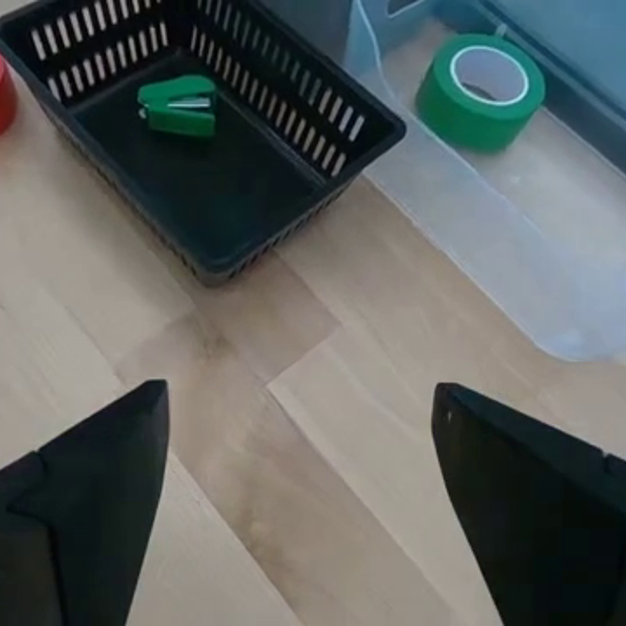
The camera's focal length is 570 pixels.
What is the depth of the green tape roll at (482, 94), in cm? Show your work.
Real size ≈ 5.7 cm
Edge pixels: (429, 67), (529, 117)
Size in pixels = √((529 − 429)² + (117 − 67)²) = 112 px
Distance = focal length × real size / size in pixels = 570 × 5.7 / 112 = 29.0 cm
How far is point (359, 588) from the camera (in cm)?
21.6
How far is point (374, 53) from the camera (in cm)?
23.9
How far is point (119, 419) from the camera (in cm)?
8.4
